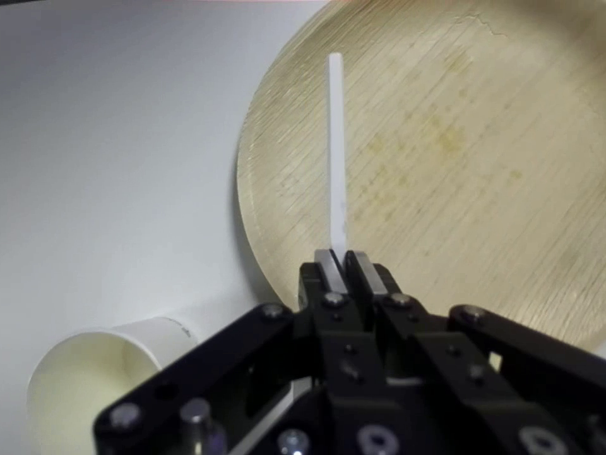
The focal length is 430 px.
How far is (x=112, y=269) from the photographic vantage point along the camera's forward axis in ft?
0.951

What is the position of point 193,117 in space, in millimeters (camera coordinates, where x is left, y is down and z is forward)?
(75, -75, 289)

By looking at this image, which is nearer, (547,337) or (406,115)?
(547,337)

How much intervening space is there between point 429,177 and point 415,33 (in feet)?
0.296

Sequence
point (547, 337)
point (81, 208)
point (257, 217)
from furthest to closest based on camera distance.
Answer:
point (81, 208) > point (257, 217) > point (547, 337)

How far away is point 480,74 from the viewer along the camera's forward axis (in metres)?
0.279

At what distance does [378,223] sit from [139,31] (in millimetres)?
210

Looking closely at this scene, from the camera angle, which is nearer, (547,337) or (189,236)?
(547,337)

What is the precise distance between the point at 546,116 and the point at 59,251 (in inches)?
12.98

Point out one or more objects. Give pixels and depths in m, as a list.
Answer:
- pale plate [459,184]: 0.281 m
- white spoon [336,145]: 0.181 m
- upright cup [87,382]: 0.246 m

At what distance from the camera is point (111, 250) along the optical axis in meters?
0.290

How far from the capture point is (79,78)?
292mm

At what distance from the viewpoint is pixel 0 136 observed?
29.3cm

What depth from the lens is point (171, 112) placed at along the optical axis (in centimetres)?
28.9

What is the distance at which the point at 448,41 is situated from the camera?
279 millimetres

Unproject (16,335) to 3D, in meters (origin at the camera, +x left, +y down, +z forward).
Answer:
(0.206, 0.078, 0.292)

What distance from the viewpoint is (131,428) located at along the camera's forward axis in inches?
2.98

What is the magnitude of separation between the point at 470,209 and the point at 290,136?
12.1 centimetres
